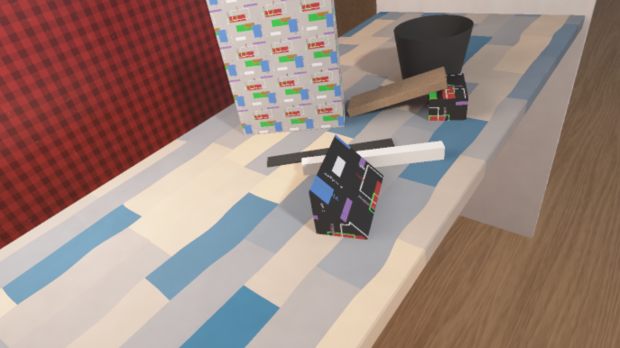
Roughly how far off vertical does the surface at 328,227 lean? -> 0 deg
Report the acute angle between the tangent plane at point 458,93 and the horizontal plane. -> 1 deg
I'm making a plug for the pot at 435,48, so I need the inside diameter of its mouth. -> 13 cm
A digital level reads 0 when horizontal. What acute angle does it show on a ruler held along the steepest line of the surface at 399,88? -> 16 deg
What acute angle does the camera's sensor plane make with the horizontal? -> 54 deg
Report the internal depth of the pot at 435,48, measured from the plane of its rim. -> 9 cm
